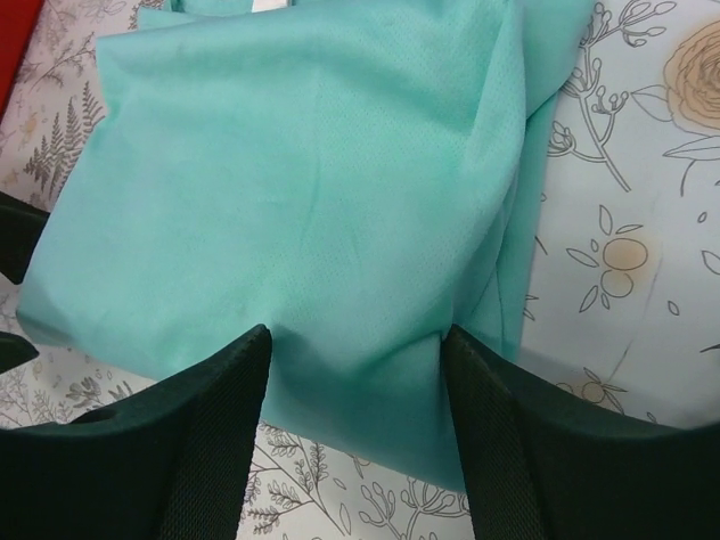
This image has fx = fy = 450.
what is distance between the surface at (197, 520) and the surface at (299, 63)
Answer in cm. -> 15.5 cm or so.
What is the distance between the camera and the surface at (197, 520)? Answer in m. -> Depth: 0.085 m.
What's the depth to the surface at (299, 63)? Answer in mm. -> Approximately 172 mm.
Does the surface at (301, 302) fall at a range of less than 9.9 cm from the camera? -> no
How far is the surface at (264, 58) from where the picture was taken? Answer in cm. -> Roughly 18.2 cm.
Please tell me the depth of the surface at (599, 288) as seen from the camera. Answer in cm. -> Close to 14.8 cm.
